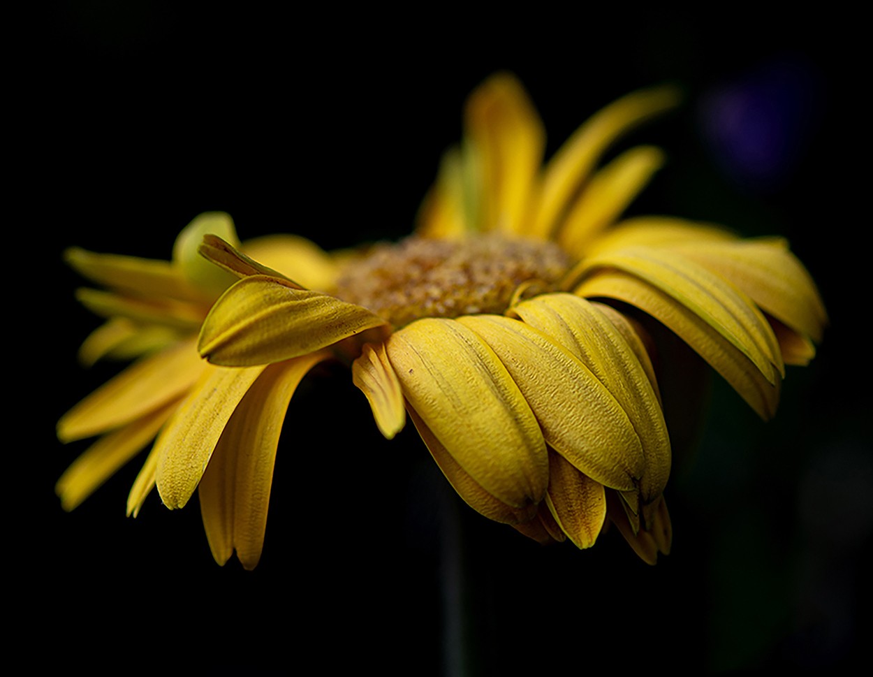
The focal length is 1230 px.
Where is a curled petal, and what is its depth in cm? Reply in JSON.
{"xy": [566, 401], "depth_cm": 9.7}
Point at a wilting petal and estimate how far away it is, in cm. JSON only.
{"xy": [248, 464], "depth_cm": 10.0}
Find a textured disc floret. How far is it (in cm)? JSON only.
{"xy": [450, 275], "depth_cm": 12.0}
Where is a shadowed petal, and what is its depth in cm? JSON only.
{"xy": [471, 408], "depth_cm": 9.5}
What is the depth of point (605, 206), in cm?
15.3
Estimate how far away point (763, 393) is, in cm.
10.5
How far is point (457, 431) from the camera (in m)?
0.095
